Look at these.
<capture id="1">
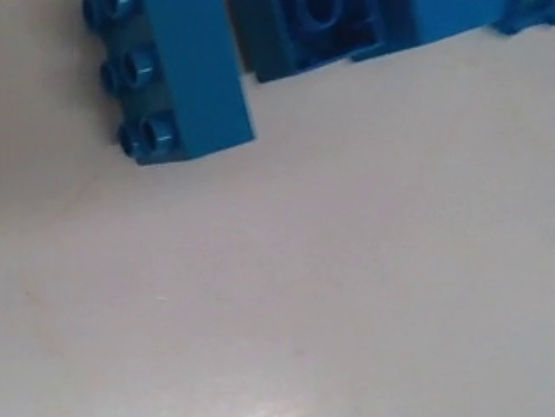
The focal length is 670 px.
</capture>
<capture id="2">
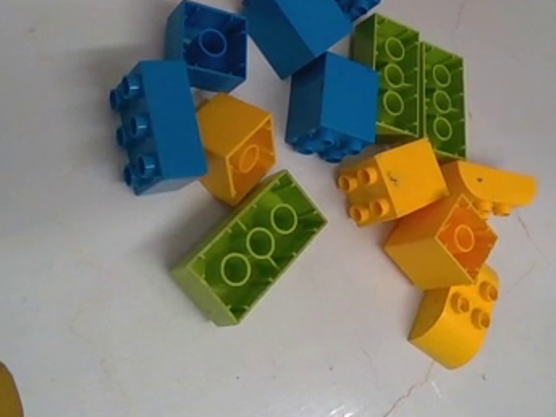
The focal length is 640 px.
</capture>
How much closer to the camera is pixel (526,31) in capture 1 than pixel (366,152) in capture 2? 73 mm
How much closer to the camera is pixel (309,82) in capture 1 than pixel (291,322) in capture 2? 86 mm
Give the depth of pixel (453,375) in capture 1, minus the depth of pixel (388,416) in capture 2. -66 mm
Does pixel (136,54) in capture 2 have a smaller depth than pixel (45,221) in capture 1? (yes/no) no
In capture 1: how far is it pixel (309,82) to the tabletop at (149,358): roughly 95 mm
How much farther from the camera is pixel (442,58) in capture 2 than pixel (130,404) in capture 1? 175 mm
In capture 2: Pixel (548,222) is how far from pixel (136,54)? roughly 279 mm
